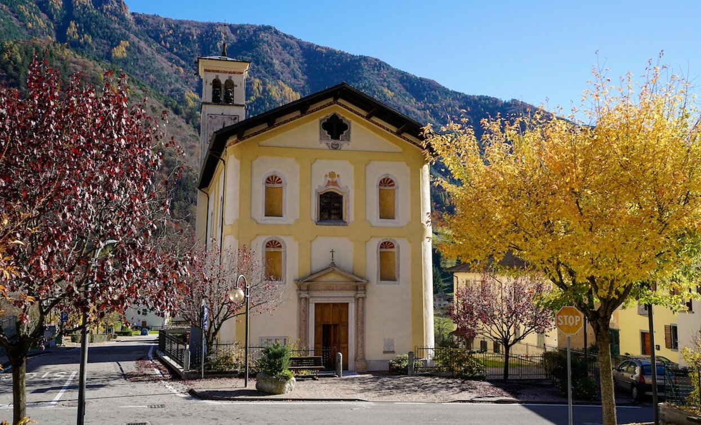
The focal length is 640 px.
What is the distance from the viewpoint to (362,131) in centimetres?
2945

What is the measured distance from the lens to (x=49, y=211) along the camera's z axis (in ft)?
30.4

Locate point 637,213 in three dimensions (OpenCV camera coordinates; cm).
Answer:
(633, 1, 1404)

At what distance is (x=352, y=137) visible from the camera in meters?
29.3

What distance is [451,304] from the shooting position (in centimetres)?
4306

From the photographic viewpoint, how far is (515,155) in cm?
1619

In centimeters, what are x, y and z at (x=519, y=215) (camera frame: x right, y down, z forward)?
(393, 8, 1478)

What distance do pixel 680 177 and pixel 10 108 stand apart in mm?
12305

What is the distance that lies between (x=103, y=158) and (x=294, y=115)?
19.4 m

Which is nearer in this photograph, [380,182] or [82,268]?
[82,268]

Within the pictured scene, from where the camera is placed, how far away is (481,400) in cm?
2136

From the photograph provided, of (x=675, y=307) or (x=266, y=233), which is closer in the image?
(x=675, y=307)

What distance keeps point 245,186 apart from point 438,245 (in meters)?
12.8

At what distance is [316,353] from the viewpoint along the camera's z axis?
89.9ft

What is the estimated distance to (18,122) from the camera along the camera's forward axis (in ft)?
29.2

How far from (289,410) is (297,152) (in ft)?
43.6

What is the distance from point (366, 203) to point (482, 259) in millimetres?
13602

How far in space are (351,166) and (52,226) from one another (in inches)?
817

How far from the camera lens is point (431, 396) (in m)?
21.8

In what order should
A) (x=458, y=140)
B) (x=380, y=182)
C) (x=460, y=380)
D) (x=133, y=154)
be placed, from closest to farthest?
(x=133, y=154) < (x=458, y=140) < (x=460, y=380) < (x=380, y=182)

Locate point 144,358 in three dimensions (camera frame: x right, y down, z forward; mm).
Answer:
(-11383, 8086, 35188)

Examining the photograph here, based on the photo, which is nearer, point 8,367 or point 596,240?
point 596,240

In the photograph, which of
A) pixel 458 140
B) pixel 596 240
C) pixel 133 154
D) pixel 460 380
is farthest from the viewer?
pixel 460 380
